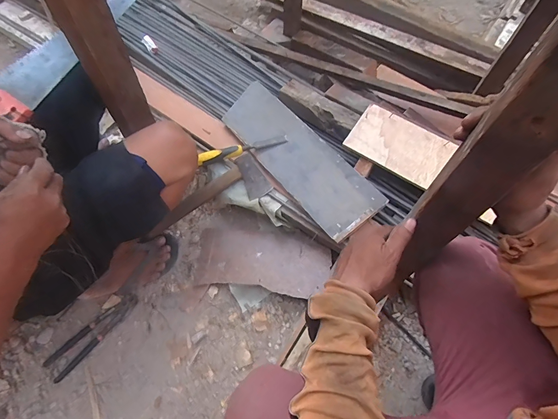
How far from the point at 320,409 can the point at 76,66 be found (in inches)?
27.51

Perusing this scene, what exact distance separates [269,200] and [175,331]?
1.228 feet

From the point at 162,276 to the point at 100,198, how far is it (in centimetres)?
29.7

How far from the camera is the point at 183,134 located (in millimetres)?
701

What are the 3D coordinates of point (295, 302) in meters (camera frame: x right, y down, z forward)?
(0.039, 0.223, 0.818)

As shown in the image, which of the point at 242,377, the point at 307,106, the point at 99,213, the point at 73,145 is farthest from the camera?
the point at 307,106

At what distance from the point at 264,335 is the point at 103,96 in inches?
24.30

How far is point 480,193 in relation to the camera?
0.339 metres

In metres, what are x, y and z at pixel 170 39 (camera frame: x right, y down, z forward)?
(-0.357, -0.557, 1.128)

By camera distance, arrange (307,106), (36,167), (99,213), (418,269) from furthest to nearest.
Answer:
(307,106), (99,213), (418,269), (36,167)

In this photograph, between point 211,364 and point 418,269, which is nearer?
point 418,269

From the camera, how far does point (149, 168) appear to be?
650mm

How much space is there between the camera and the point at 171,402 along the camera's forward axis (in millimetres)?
726

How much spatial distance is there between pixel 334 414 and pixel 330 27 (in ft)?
3.685

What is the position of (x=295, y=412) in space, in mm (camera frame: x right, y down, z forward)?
(18, 225, 381)

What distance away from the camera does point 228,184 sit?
2.760 ft

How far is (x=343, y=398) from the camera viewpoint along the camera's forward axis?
1.147ft

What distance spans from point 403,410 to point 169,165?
2.360ft

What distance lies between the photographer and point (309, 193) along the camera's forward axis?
0.793 m

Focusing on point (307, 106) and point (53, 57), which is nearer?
point (53, 57)

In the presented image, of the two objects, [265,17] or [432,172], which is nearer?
[432,172]

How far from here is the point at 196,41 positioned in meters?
1.132

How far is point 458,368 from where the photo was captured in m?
0.476
